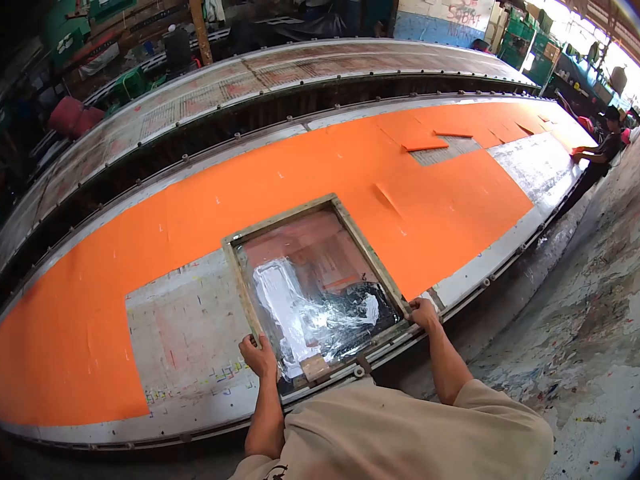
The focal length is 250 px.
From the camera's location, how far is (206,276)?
0.797 m

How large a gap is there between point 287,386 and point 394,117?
1413 mm

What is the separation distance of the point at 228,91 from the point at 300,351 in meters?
1.789

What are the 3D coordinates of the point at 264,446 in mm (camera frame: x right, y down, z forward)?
(-115, 411, 353)

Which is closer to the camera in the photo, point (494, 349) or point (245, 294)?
point (245, 294)

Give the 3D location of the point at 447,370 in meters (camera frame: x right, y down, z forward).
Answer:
(0.260, 0.266, 0.402)

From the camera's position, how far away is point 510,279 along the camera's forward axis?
1493 mm

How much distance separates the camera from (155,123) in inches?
54.29

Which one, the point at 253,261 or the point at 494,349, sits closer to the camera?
the point at 253,261

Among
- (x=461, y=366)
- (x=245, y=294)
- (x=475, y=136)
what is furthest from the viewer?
(x=475, y=136)

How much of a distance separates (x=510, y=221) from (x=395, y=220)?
635 millimetres

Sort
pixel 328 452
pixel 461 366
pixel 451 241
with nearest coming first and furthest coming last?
pixel 328 452 → pixel 461 366 → pixel 451 241

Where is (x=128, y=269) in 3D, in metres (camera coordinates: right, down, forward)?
(-0.831, 0.118, 0.824)

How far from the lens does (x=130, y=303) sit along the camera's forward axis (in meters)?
0.714

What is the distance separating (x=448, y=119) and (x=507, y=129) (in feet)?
1.911

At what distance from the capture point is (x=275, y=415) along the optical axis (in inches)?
17.53

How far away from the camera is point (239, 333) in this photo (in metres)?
0.700

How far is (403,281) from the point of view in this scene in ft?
2.680

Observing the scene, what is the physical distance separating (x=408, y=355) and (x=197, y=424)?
156.2 cm

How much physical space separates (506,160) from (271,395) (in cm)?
167.3

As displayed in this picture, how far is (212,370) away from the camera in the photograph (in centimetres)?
63.4

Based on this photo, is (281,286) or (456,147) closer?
(281,286)

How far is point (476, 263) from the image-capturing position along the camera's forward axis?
0.821 meters
